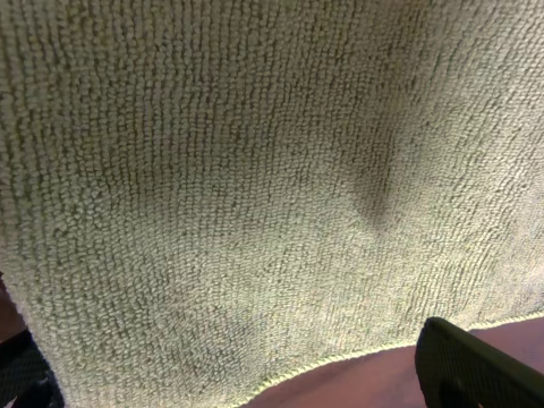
- depth of the point at (435, 390)
Answer in inches.
= 3.5
- How far does the camera sit from the point at (405, 143) (inches)?
= 4.1
- Please report the distance between the lens and the point at (400, 291). Answer in inches.
= 5.2
- How far are the point at (183, 363) and the point at (398, 78) from each other (inches)?
= 3.8
- Say the depth of the point at (257, 90). Answer in inches.
= 3.1
- The point at (398, 78): more than 1.8 inches from the lens or not?
= yes
